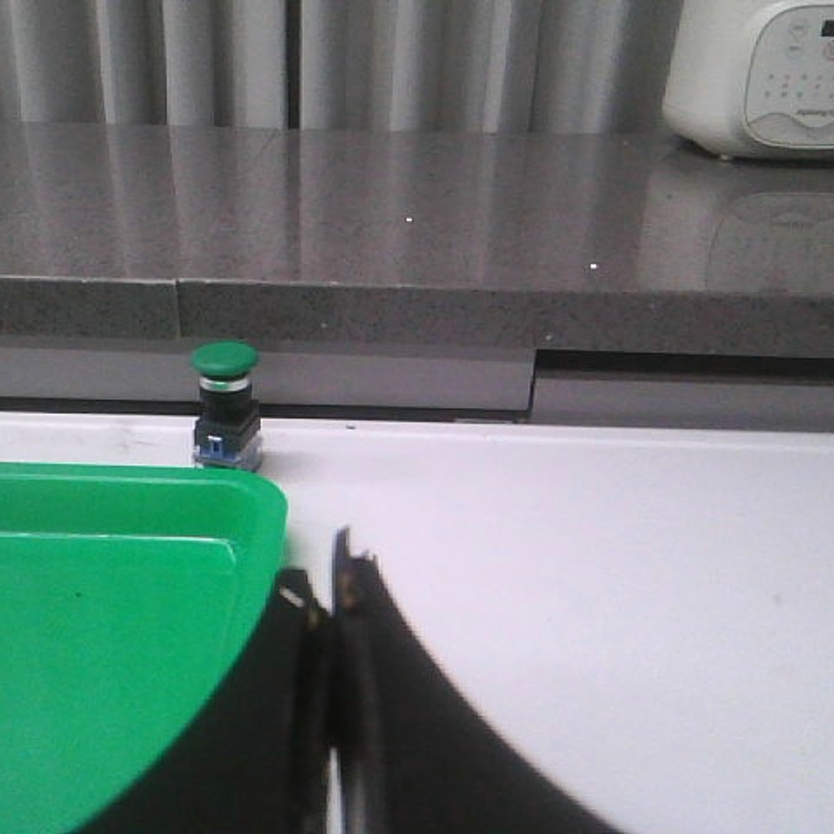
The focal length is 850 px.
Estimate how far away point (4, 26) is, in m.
0.97
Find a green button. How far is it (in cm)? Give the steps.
Position in the image: (226, 403)
Opposite edges: (200, 406), (259, 406)
Span in pixels = 259 - 200 = 59 px
Actual span: about 3.4 cm
Distance from the camera = focal length * actual span / span in pixels = 850 * 3.4 / 59 = 49.0 cm
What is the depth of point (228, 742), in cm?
7.3
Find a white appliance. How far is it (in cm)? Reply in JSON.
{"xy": [781, 68], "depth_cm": 77.6}
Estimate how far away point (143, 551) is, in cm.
42.7
